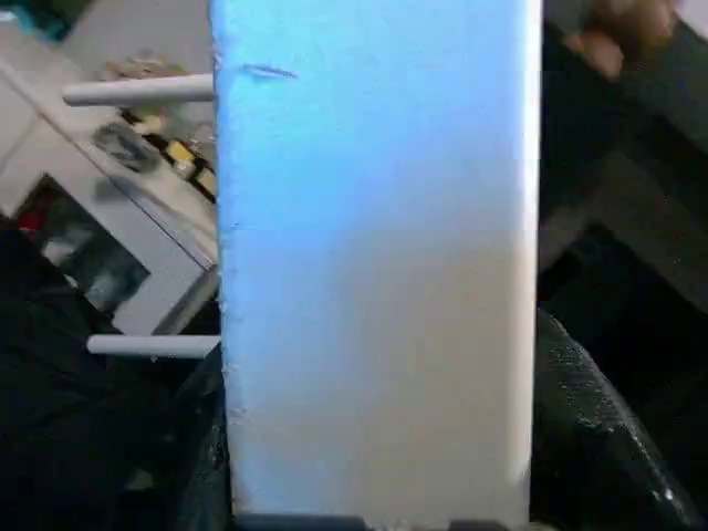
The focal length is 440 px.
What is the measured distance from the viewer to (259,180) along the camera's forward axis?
60mm

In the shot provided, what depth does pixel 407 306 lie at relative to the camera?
0.061 meters

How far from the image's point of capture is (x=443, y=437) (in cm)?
6.3

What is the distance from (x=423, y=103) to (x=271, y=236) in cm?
2.7

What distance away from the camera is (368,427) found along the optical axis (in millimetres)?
63

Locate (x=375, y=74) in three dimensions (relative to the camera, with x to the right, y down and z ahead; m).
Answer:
(0.003, -0.026, 0.058)

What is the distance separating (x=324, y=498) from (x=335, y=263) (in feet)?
0.117

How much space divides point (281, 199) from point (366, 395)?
30 millimetres

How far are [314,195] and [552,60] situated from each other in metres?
0.748

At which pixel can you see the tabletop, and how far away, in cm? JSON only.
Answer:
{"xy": [371, 277], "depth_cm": 6.0}

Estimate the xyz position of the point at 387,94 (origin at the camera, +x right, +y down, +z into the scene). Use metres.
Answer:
(0.004, -0.023, 0.058)

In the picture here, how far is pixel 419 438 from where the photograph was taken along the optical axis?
0.063 m

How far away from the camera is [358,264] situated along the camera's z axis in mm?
60

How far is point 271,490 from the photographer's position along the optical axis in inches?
2.57

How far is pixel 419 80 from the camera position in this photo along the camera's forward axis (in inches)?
2.26
